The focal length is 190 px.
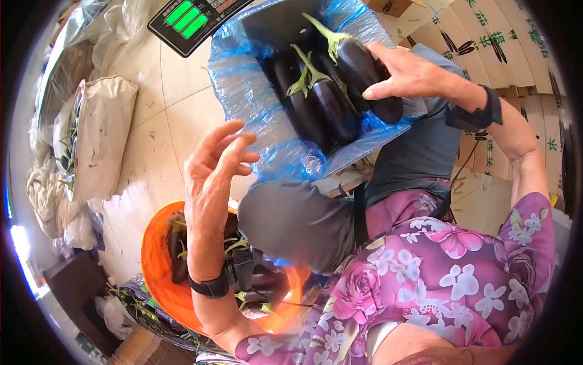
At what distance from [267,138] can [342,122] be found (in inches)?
6.16

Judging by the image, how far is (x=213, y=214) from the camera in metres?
0.183

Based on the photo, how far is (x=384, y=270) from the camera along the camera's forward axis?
8.10 inches

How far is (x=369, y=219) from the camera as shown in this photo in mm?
336

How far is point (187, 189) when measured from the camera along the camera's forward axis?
0.599 ft

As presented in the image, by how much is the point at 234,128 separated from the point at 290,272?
1.230 feet

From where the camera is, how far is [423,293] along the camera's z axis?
13.8cm

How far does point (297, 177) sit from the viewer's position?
0.340m

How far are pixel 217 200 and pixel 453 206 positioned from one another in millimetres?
1091

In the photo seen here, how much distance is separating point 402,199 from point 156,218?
2.232 ft

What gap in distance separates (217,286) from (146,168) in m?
0.777

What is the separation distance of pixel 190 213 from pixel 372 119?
1.118 ft

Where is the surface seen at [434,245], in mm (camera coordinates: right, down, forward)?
(187, 97, 180)

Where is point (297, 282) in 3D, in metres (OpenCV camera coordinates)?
(0.012, 0.278, 0.414)

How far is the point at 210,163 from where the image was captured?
8.20 inches

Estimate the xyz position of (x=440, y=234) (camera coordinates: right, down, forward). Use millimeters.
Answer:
(195, 83, 178)

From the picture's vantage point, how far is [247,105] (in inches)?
12.96

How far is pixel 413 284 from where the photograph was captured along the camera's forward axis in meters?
0.161
